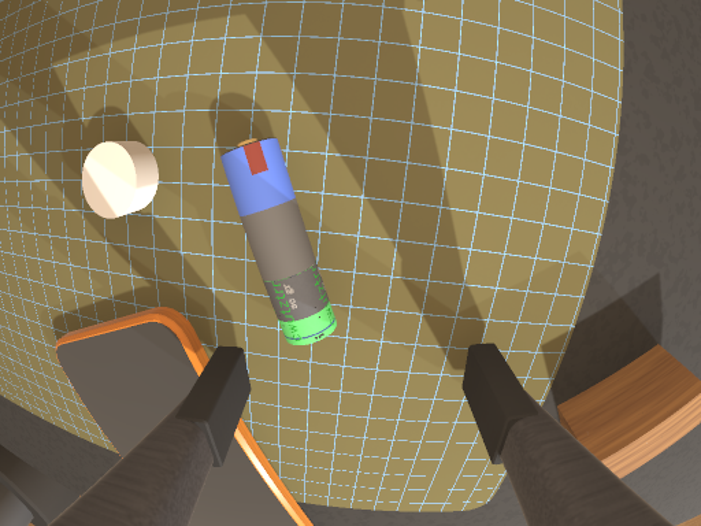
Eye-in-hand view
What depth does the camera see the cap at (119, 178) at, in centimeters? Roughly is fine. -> That's 8 centimeters.
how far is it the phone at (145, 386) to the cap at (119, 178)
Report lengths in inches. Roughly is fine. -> I get 3 inches.
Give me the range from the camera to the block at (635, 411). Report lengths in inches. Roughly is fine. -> Approximately 3 inches.
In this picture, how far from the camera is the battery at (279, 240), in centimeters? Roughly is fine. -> 8 centimeters from the camera.
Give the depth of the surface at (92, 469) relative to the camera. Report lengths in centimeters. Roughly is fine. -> The camera is 14 centimeters from the surface at (92, 469).
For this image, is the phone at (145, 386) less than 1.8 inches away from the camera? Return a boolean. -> false
